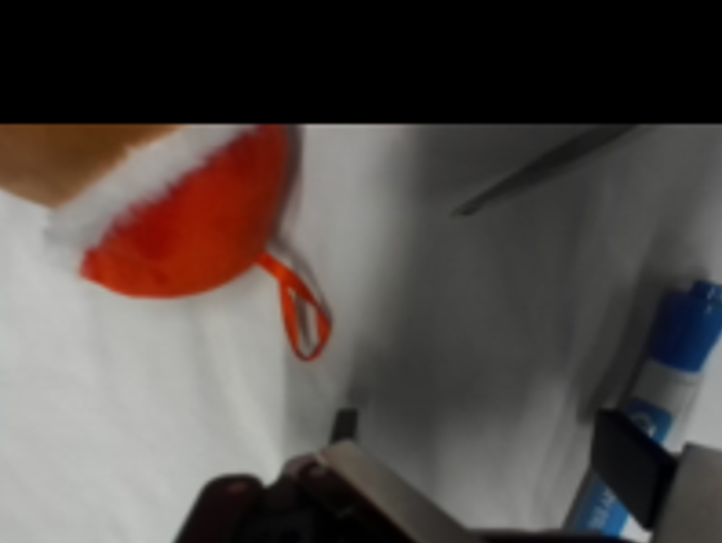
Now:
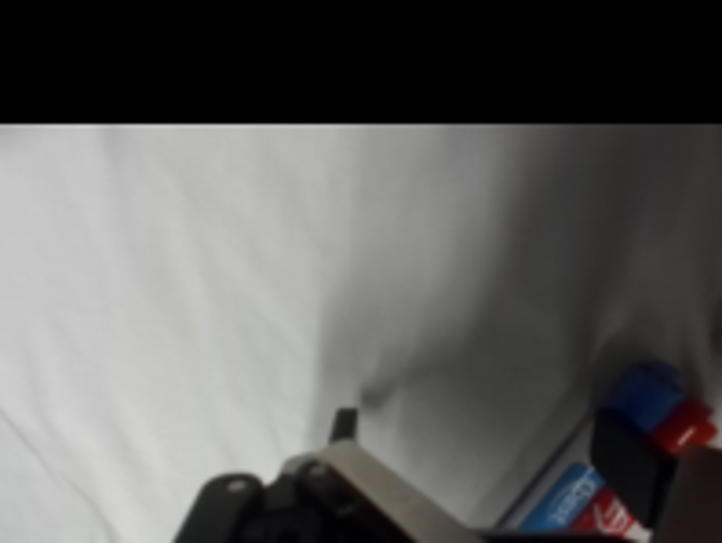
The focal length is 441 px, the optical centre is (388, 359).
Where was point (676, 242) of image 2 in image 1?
out of view
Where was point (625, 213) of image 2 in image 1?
out of view
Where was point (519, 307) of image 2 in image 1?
out of view
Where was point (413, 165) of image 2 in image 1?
out of view
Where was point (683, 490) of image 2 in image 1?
on the gripper
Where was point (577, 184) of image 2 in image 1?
out of view
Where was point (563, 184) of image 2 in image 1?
out of view
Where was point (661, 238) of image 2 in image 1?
out of view
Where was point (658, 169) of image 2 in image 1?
out of view
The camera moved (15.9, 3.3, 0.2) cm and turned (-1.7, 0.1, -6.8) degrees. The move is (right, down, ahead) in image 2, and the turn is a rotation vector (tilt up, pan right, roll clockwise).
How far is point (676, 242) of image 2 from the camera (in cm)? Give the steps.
In image 1: out of view, so can't triangulate
Depth by eye ≈ 14.0 cm
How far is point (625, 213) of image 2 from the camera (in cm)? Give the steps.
In image 1: out of view, so can't triangulate
Depth by eye ≈ 13.9 cm
